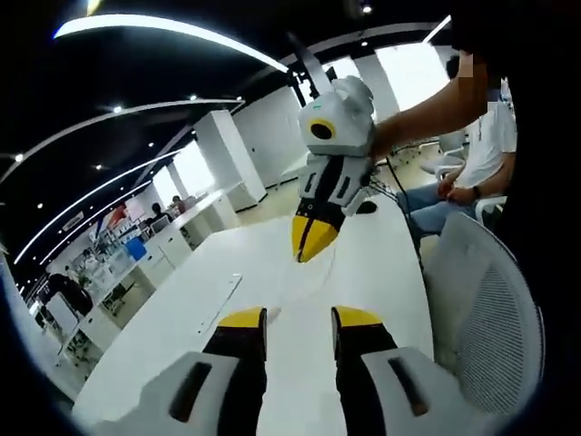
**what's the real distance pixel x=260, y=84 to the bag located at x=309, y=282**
Around 4.92 metres, point to point.

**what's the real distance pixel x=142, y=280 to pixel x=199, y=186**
Around 4.09 metres, point to point.

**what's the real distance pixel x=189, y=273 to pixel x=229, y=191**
Around 2.85 metres, point to point.

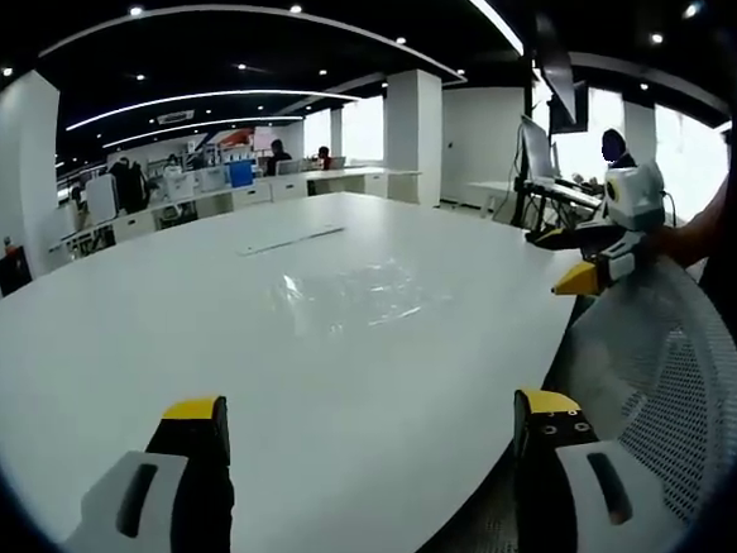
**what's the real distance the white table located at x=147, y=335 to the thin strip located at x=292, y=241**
Around 0.42 metres, point to point.

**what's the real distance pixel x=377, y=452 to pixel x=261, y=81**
Around 5.84 metres, point to point.

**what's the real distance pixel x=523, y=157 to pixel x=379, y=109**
Around 5.27 metres, point to point.

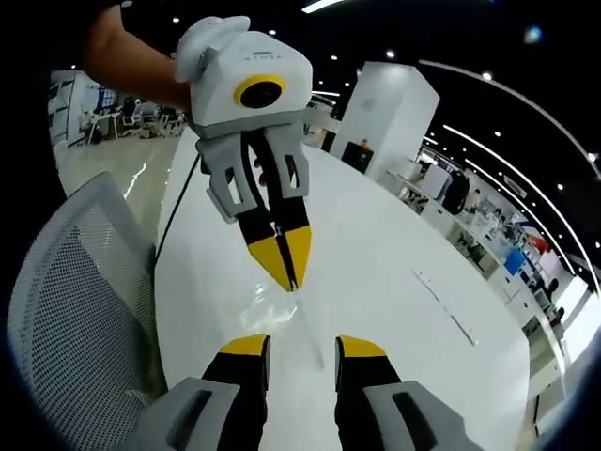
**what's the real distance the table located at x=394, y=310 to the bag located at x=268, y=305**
Around 0.25 metres, point to point.

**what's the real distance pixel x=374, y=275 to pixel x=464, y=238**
Around 4.08 metres, point to point.

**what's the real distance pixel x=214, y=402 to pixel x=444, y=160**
Around 5.89 metres, point to point.

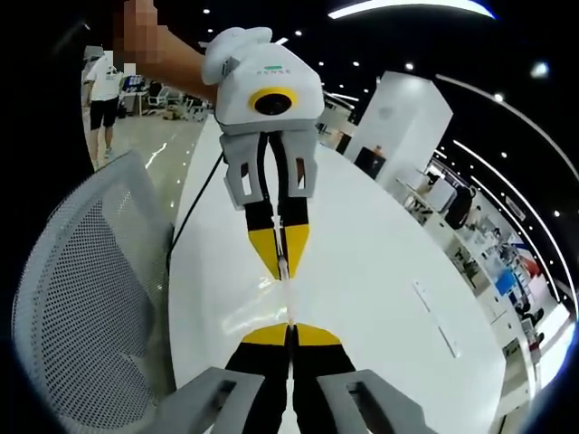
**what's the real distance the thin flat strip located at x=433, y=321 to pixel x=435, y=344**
Around 0.08 metres, point to point.

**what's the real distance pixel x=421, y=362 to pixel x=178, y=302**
Around 0.46 metres, point to point.

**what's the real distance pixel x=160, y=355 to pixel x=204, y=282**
Around 0.13 metres, point to point.

